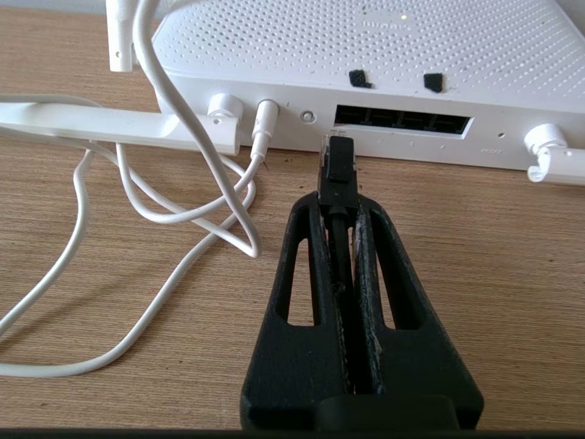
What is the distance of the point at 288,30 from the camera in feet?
0.606

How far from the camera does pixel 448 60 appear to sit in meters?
0.175

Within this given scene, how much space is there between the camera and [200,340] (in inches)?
5.21

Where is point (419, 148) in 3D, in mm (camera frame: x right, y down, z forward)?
(58, -32, 182)

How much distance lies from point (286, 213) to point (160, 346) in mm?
70

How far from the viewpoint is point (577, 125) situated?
0.543ft

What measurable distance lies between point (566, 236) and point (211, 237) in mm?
148

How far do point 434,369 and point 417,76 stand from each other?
0.133 meters

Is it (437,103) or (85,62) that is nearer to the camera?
(437,103)

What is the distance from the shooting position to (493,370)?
0.427 feet

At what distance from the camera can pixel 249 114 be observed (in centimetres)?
17.3

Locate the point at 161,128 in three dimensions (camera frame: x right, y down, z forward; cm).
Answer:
(-5.1, -3.5, 15.8)

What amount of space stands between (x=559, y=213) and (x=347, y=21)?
0.131m

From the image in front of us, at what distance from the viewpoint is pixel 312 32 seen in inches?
7.28

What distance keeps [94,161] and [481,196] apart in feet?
0.572

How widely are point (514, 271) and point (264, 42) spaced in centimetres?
14.3

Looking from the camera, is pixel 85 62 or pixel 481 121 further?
pixel 85 62

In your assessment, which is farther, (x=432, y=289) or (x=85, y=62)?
(x=85, y=62)

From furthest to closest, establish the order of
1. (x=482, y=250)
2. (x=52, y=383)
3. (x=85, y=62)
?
(x=85, y=62) → (x=482, y=250) → (x=52, y=383)

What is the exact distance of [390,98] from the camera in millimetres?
162

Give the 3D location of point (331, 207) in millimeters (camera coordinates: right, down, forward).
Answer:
(11, -3, 114)

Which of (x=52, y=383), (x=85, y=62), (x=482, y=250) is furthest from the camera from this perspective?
(x=85, y=62)

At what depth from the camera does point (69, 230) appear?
0.157 metres
